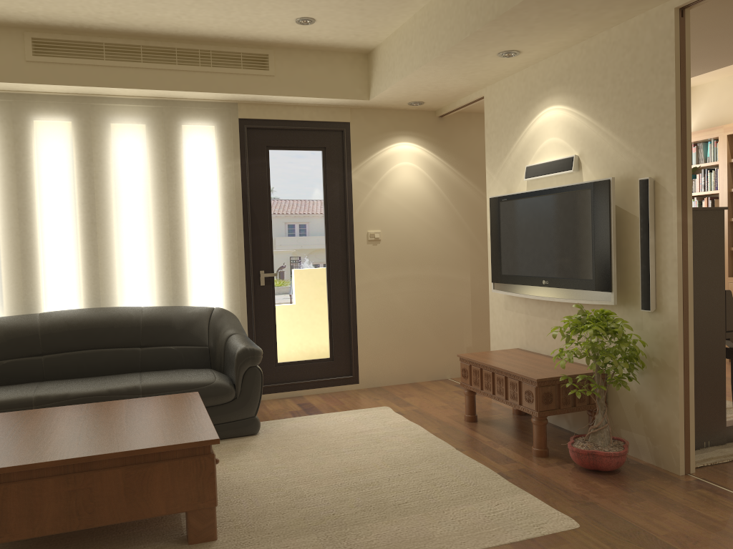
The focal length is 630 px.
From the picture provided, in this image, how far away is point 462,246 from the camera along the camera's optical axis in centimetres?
624

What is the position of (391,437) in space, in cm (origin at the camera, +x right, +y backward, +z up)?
(17, -439, -113)

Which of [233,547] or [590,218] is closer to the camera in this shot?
[233,547]

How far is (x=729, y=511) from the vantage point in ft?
9.99

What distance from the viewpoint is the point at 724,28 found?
392cm

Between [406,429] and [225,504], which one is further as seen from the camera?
[406,429]

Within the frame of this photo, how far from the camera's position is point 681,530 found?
2.87 meters

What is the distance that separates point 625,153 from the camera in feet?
12.4

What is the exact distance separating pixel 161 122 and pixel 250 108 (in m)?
0.75

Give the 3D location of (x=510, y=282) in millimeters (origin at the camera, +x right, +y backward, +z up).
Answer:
(1090, -4799, -62)

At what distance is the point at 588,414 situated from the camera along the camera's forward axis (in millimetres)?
4216

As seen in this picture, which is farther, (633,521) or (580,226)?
(580,226)

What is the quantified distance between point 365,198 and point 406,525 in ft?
11.3

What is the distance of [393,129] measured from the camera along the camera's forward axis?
595cm

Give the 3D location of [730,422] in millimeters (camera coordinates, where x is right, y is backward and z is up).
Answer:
(2323, -4052, -948)

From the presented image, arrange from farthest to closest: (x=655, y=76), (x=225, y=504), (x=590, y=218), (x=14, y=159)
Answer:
(x=14, y=159) → (x=590, y=218) → (x=655, y=76) → (x=225, y=504)

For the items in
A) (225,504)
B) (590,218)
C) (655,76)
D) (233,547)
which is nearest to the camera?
(233,547)

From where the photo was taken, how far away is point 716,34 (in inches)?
159

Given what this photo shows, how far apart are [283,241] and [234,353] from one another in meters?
1.44

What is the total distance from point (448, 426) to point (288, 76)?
310 centimetres

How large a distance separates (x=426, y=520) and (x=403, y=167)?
12.0 ft

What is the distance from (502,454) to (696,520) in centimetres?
121

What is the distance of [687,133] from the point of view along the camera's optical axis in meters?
3.46
